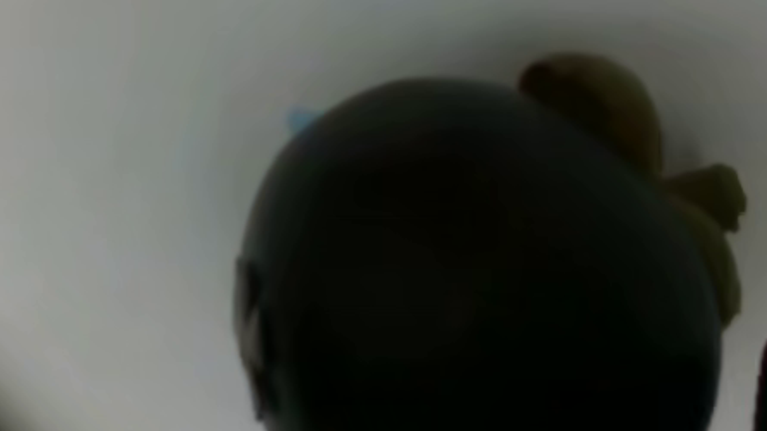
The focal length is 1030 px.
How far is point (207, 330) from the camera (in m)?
0.177
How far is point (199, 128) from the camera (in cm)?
17.0
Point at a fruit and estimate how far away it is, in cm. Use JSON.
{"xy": [483, 357], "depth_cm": 11.1}
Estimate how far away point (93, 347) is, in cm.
18.1
